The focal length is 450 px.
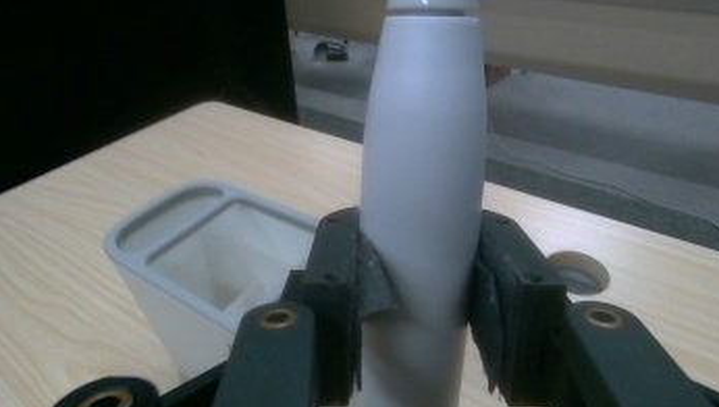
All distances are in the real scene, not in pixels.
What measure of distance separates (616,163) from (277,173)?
1.588m

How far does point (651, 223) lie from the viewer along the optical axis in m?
1.403

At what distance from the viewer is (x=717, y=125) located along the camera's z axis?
6.093 feet

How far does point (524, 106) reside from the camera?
2.066 metres

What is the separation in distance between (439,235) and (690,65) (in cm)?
159.2

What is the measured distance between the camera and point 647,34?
1299 mm

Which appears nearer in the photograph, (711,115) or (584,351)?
(584,351)

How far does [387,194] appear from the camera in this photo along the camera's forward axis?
86mm

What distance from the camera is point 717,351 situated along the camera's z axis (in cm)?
29.2

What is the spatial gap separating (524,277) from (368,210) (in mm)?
32

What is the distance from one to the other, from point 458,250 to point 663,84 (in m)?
1.600

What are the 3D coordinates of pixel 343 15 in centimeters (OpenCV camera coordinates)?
(-5.8, -70.9, 171.9)

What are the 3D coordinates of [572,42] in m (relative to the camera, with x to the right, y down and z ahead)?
(0.671, -0.507, 1.409)

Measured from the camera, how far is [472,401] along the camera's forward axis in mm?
276

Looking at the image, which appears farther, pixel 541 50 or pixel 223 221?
pixel 541 50

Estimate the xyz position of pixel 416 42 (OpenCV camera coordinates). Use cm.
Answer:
(1.0, -2.8, 7.9)

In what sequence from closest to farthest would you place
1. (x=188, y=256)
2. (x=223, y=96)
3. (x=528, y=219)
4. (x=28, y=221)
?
(x=188, y=256) < (x=528, y=219) < (x=28, y=221) < (x=223, y=96)

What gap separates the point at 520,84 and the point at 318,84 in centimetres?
101.3

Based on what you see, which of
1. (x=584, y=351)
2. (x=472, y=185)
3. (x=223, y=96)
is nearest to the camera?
(x=584, y=351)

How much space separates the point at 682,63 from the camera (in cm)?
129.9

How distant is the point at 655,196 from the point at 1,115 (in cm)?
177.9

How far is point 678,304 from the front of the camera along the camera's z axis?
12.82 inches

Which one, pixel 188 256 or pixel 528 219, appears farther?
pixel 528 219
